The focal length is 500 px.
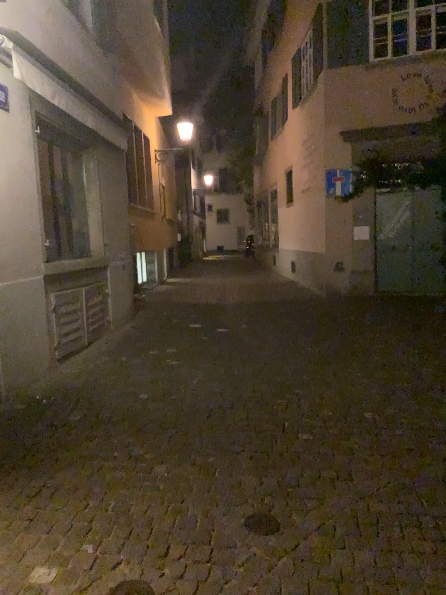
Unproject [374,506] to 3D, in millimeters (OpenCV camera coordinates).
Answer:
(823, 1168, 2693)

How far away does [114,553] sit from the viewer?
2271 millimetres

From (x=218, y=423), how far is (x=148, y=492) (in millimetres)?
1087

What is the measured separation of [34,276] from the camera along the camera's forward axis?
15.4 ft

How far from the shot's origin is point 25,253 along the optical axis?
15.2 feet

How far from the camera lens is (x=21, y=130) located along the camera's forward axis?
4633 millimetres

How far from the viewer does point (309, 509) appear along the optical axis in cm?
267

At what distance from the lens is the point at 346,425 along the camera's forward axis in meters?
3.77

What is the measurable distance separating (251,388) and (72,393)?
1612mm

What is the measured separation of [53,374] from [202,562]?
3183mm

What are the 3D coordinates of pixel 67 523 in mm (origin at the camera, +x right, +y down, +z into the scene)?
(-772, 1157, 2482)

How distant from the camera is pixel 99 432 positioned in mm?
3588

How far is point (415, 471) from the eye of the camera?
3.08 m

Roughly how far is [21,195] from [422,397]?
4.03 metres

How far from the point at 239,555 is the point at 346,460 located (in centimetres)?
119

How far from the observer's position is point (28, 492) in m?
2.76

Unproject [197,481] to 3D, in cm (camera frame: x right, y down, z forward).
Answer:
(-14, 112, 292)
